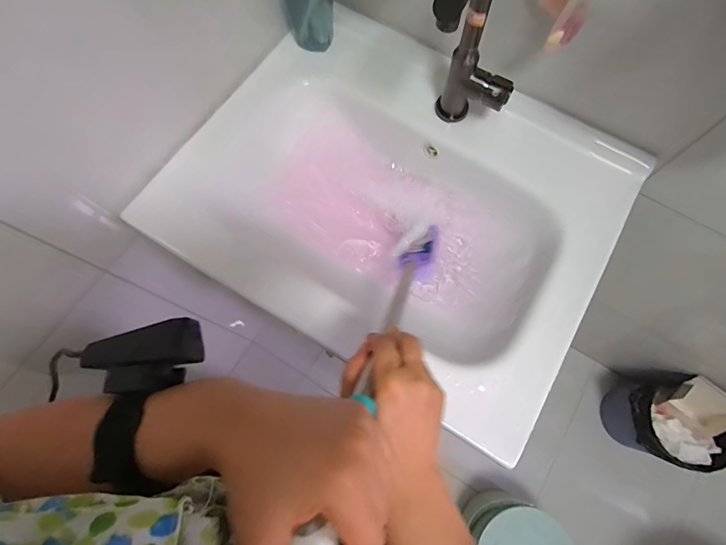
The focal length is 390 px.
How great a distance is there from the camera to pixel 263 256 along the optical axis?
65.8cm

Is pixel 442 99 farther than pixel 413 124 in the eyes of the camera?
No

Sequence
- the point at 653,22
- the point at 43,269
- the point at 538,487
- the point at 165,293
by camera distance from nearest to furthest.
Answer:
1. the point at 653,22
2. the point at 43,269
3. the point at 165,293
4. the point at 538,487

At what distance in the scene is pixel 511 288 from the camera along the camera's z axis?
22.38 inches

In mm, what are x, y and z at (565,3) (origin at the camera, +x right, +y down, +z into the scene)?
(223, -296, 413)

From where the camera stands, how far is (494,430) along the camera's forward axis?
1.540ft

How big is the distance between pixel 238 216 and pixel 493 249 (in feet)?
1.364

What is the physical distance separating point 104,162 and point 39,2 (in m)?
0.202

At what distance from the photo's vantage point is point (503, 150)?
0.611m

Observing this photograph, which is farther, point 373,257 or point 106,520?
point 373,257

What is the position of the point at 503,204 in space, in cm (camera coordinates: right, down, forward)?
(22.9, -11.2, 62.5)

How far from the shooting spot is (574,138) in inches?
23.11

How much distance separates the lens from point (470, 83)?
52.3cm

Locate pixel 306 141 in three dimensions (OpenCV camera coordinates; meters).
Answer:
(-0.090, -0.211, 0.624)

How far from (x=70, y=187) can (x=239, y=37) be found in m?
0.325

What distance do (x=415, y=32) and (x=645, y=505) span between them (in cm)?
166.5

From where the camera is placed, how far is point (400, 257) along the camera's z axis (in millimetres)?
621

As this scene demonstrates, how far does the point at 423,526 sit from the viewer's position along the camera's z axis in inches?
11.23

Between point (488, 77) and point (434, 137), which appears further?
point (434, 137)

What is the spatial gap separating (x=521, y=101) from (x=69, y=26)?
23.59 inches

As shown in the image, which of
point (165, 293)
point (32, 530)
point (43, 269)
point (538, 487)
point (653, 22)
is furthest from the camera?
point (538, 487)

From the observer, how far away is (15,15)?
0.389m

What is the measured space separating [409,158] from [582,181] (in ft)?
0.882
